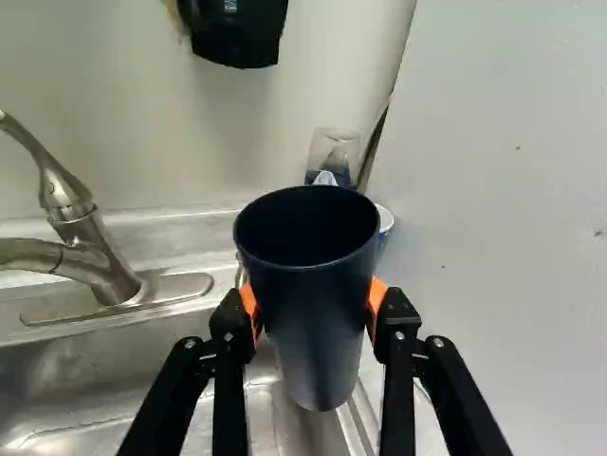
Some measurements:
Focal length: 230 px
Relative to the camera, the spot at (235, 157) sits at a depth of fifteen inches.
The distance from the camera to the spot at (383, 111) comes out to fifteen inches.
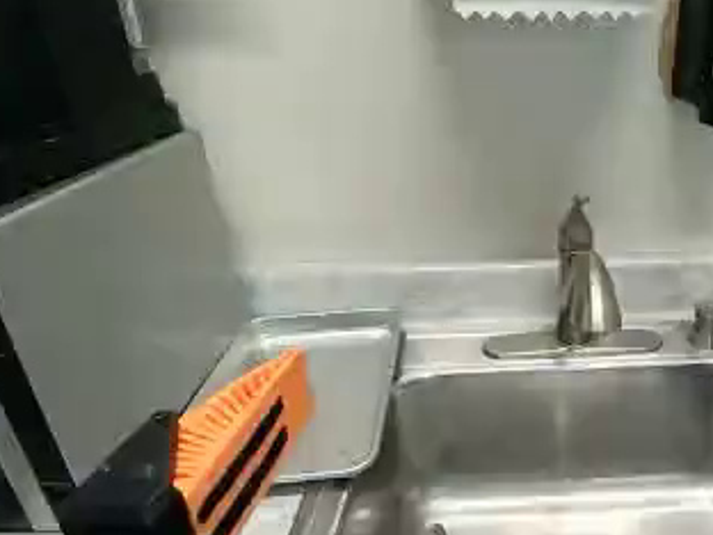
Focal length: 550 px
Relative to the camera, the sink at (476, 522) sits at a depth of thirty inches.
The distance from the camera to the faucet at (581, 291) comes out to twenty-one inches.
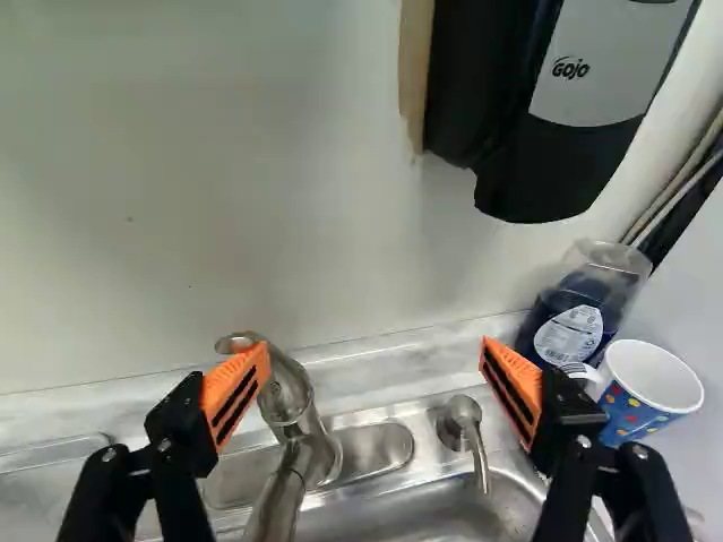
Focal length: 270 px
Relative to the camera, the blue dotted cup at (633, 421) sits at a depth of ten inches.
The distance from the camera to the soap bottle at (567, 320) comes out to twelve inches.
